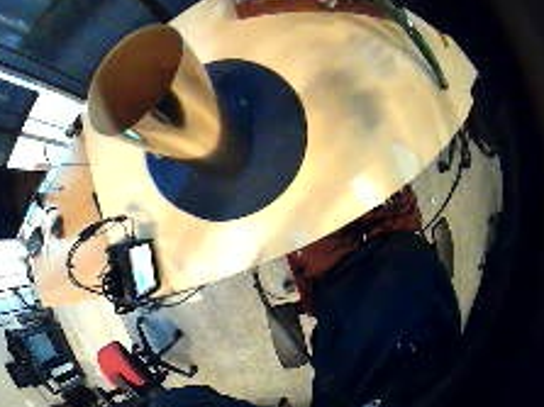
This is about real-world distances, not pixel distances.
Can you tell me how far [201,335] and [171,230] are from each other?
150.0 centimetres

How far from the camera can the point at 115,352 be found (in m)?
0.82

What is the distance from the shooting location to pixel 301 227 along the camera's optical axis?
14.12 inches

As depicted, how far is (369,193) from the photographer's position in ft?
1.11

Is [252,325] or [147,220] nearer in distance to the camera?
[147,220]

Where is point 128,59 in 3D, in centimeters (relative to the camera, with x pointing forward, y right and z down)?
(9.7, -10.3, -12.0)

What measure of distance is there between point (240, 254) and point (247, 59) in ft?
1.35

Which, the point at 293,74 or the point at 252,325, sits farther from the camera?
the point at 252,325

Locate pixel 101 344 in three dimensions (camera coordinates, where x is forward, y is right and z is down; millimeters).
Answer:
(1578, -2239, 2222)

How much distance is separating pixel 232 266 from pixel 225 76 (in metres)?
0.40

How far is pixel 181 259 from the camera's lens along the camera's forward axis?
0.39 m

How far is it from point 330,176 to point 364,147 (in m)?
0.08

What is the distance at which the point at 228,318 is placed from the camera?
1.33m

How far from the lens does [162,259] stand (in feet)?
1.31

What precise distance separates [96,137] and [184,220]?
44.9 cm

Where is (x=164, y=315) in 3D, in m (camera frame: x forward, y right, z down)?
(1.406, -0.902, 1.077)

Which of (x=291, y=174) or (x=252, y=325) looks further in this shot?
(x=252, y=325)

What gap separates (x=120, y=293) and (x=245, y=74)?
1.737 ft

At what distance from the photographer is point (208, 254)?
0.39m

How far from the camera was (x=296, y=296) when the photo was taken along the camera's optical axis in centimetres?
125.7

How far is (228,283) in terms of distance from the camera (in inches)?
51.43
